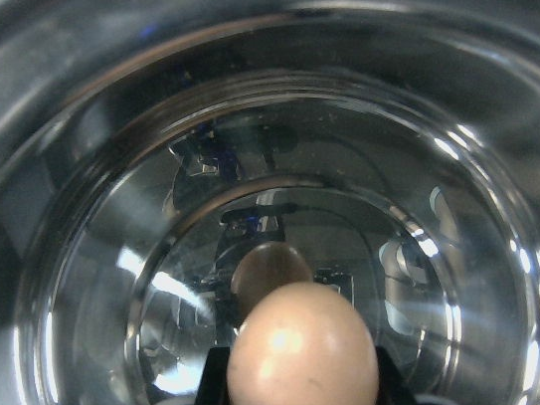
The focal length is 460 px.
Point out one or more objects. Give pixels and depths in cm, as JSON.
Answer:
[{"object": "tan egg", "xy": [302, 366], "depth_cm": 10.9}]

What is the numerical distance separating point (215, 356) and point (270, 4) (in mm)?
105

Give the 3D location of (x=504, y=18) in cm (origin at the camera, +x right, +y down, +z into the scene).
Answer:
(5.3, -4.1, 10.4)

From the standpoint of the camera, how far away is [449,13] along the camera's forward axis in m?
0.106

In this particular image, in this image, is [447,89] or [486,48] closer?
[486,48]

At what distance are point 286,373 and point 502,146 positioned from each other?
10.7 cm

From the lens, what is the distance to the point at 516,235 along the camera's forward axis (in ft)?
0.578

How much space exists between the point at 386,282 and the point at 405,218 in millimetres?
28

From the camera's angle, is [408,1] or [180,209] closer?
[408,1]

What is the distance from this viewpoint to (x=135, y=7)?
3.78 inches

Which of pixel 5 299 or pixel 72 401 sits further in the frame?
pixel 72 401

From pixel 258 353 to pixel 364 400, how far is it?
3.2 centimetres

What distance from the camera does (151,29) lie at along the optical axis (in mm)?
101

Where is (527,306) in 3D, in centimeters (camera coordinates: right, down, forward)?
(10.0, 4.1, 18.0)

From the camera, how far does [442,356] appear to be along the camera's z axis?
0.190m

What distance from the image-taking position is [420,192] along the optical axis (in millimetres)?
185

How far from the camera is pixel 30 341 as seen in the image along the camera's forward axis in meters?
0.144

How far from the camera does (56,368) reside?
0.494 feet
